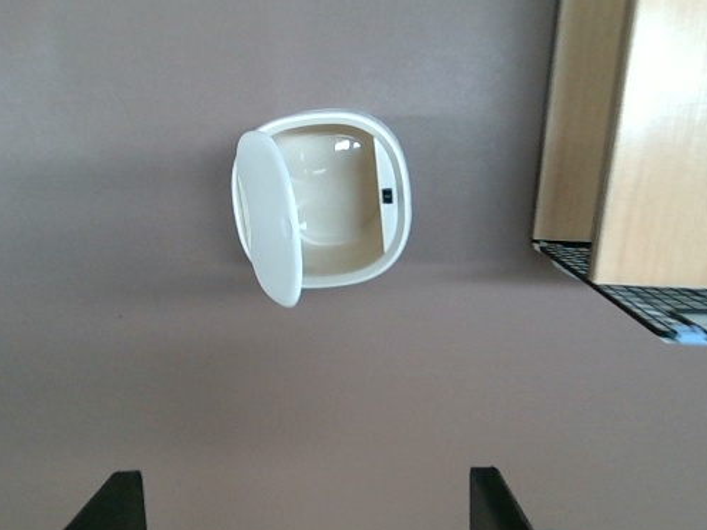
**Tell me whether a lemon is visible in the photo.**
No, there is no lemon in view.

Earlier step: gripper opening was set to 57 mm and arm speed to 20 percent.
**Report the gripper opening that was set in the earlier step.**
57 mm

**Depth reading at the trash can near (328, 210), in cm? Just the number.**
54.2

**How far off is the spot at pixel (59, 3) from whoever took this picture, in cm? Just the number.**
50.5

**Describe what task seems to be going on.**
It seems to involve a small white bin with a tilted lid, perhaps opening or closing it or dropping something in, though the exact step isn't clear.

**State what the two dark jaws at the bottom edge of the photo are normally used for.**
They are normally used for grasping and holding objects.

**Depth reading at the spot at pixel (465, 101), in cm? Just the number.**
52.0

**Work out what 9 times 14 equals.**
9 times 14 equals 126.

